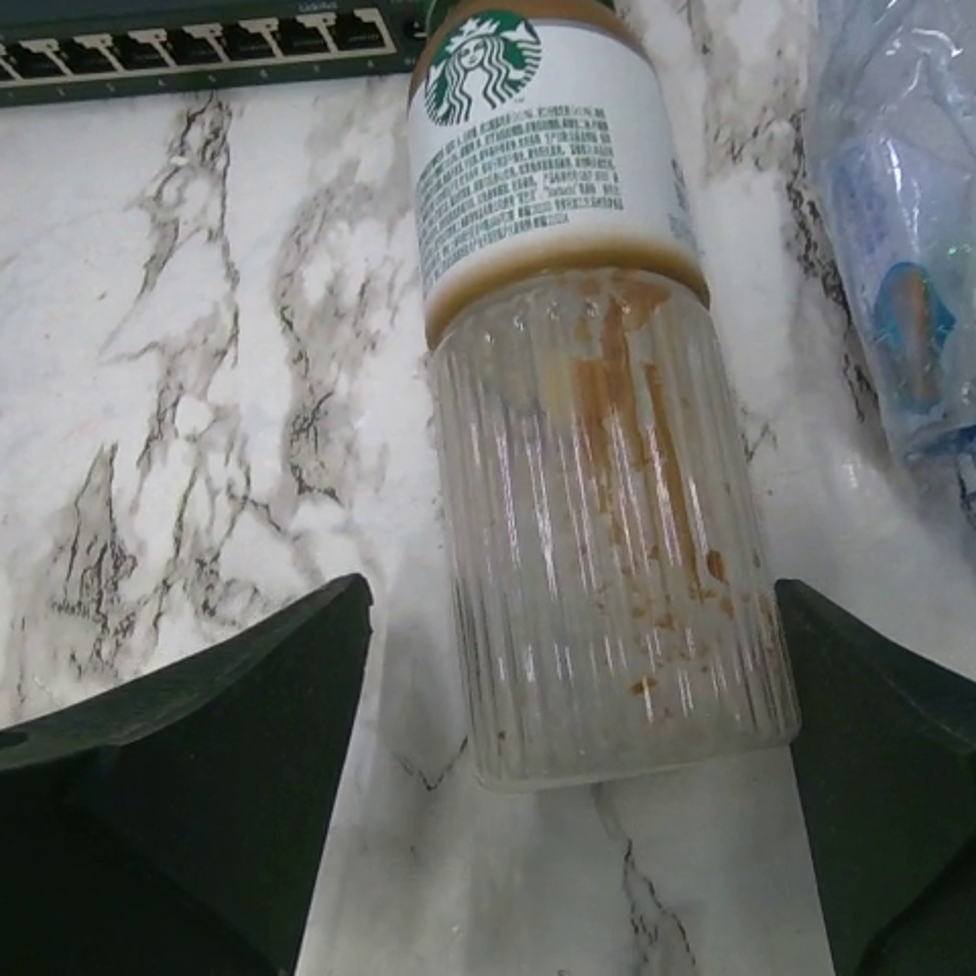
end effector tip to the black network switch @ <17, 51> distance: 20 cm
the bottle @ <623, 635> L-R distance from jaws: Right by 1 cm
the bottle @ <623, 635> depth (from camera): 11 cm
